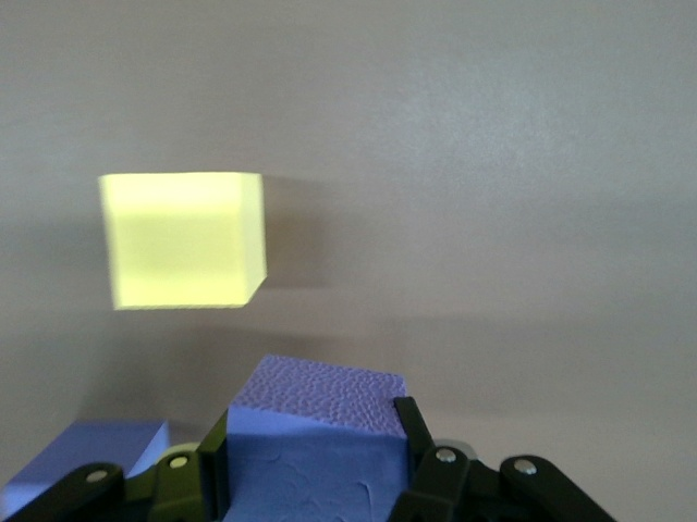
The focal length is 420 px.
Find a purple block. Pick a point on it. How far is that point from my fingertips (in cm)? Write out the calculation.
Where the fingertips would meet: pixel (323, 416), depth ≈ 16.4 cm
Purple block: pixel (318, 439), depth ≈ 12.7 cm
Ahead = object depth - fingertip depth = 12.7 - 16.4 = -3.7 cm
Right of the fingertips ≈ 0.1 cm
Down from the fingertips ≈ -0.6 cm
Straight-line distance = √(ahead² + right² + down²) = √((-3.7)² + 0.1² + (-0.6)²) = 3.7 cm
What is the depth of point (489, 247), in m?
0.260
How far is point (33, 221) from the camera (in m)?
0.245
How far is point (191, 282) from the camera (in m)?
0.196
